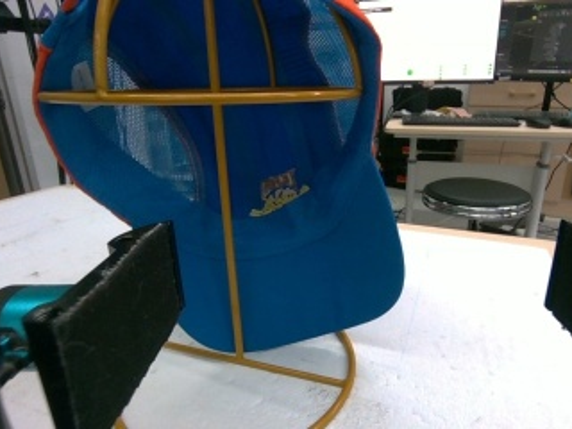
[INFO] nearer item, the cap at (301, 204) vs point (440, 313): the cap at (301, 204)
[INFO] point (27, 247) z distance from camera: 48 centimeters
[INFO] point (394, 392) camera distance: 23 centimeters
[INFO] point (542, 408) camera range: 21 centimeters
